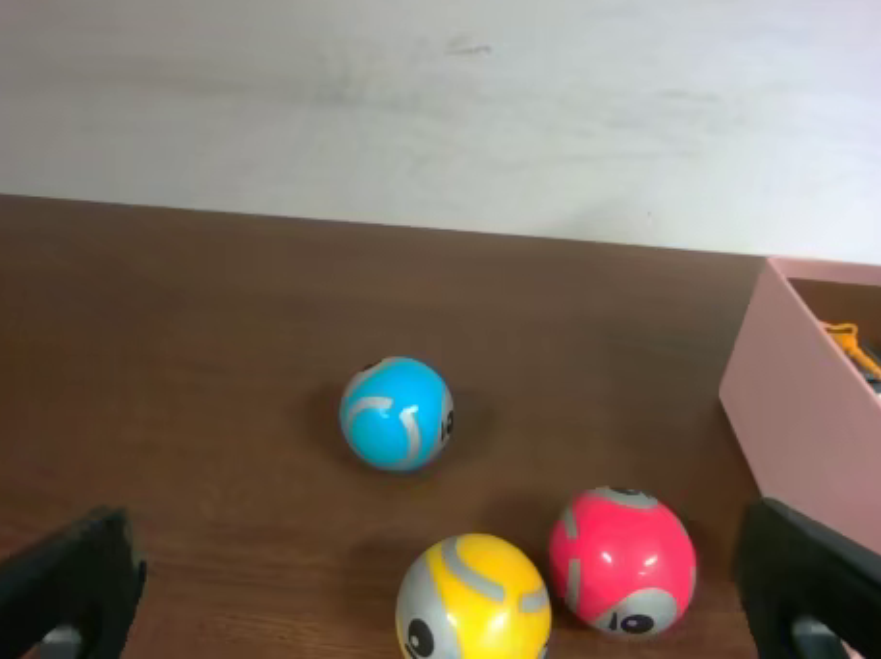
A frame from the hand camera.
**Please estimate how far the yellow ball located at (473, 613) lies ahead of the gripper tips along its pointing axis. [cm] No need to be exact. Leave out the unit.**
8

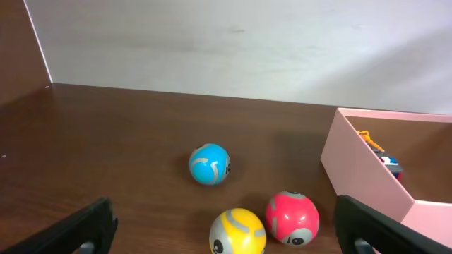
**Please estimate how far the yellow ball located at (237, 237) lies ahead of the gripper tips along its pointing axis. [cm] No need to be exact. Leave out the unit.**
8

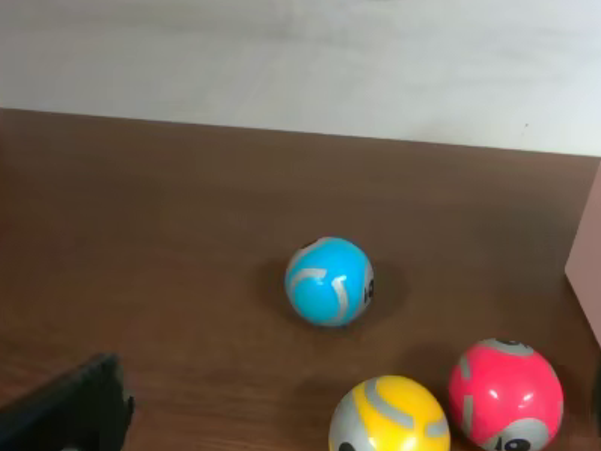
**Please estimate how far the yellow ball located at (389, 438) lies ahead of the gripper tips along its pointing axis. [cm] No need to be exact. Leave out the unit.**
8

